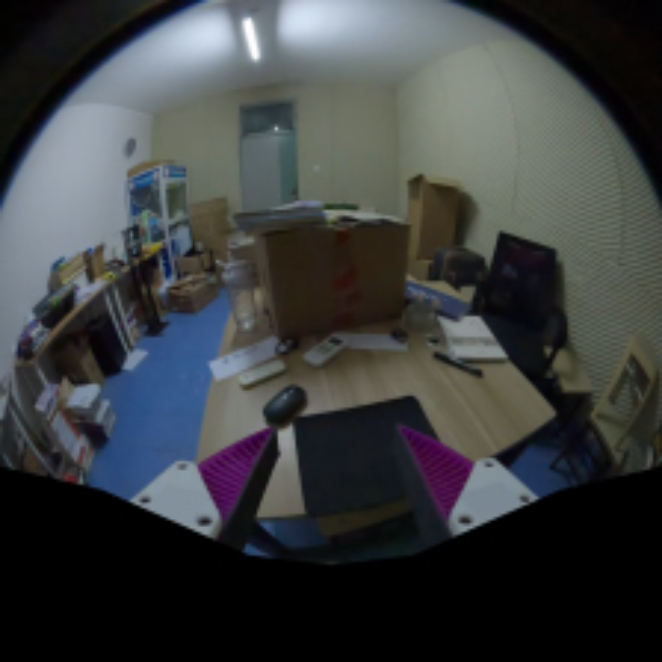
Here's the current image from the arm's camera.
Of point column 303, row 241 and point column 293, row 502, point column 293, row 502 is lower.
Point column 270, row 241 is 28.6 centimetres above the table.
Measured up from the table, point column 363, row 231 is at 28.8 centimetres.
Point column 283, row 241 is 28.1 centimetres above the table.
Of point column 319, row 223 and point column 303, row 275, point column 303, row 275 is lower.
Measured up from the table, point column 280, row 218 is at 33.5 centimetres.
